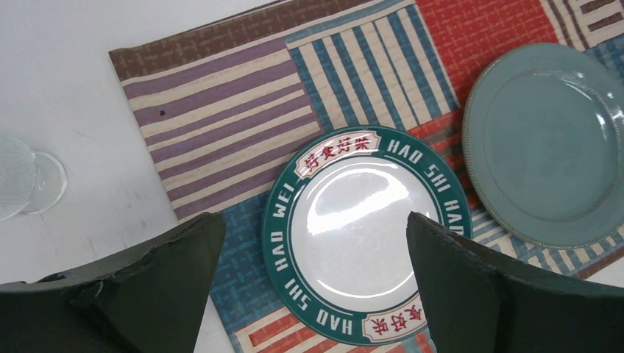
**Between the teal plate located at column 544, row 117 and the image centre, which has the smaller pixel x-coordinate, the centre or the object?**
the centre

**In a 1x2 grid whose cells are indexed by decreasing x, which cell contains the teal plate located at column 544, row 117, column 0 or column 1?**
column 0

